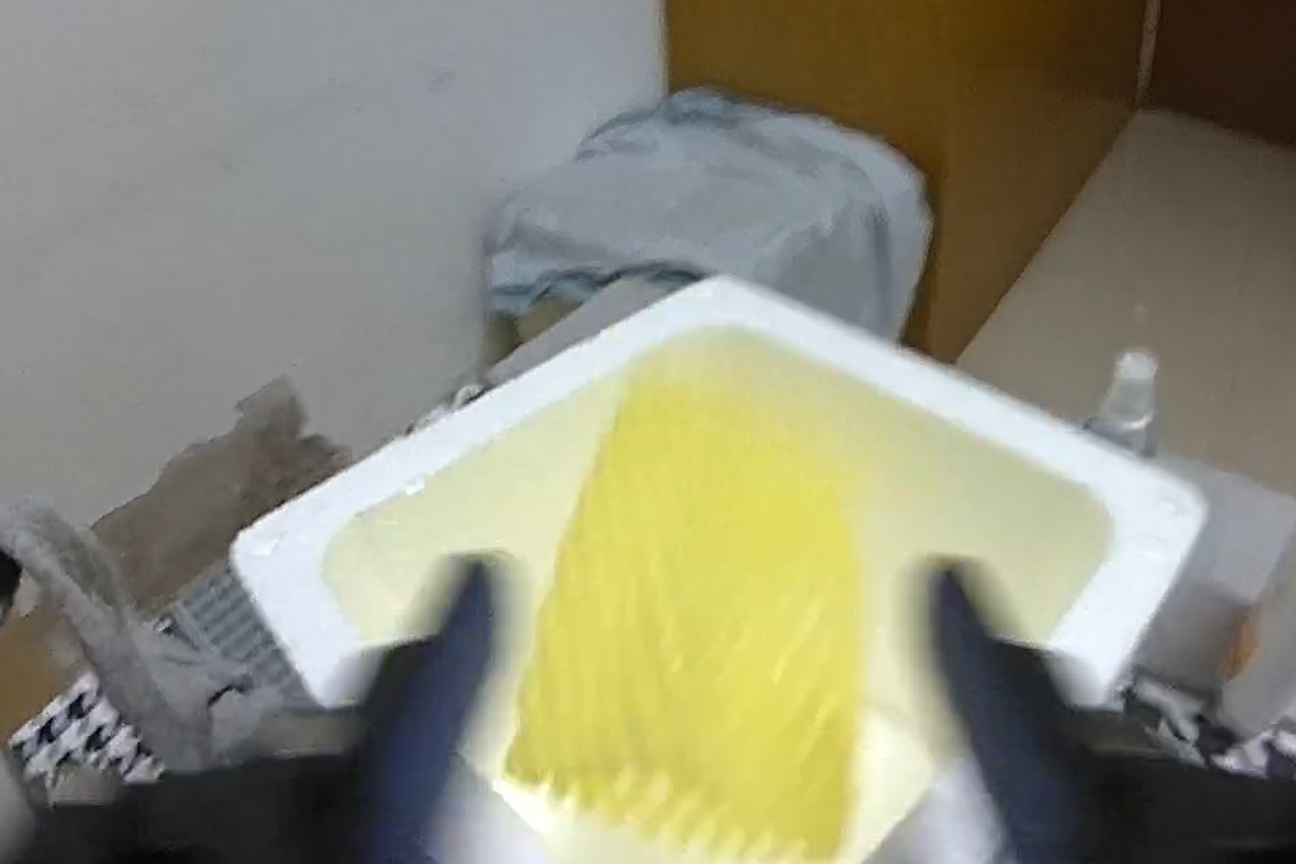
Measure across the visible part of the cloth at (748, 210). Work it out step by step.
Physical span ~ 69.8 cm
Endpoints: (513, 197), (929, 221)
Apparent span = sqrt((929 - 513)**2 + (221 - 197)**2) = 417 px
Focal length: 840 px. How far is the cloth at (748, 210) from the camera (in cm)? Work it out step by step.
Distance = focal length * physical span / apparent span = 840 * 69.8 / 417 = 140.6 cm
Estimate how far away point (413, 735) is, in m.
0.081
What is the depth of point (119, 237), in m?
0.834
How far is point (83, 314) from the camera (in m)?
0.819
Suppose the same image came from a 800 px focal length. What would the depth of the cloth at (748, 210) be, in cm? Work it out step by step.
Distance = focal length * physical span / apparent span = 800 * 69.8 / 417 = 133.9 cm
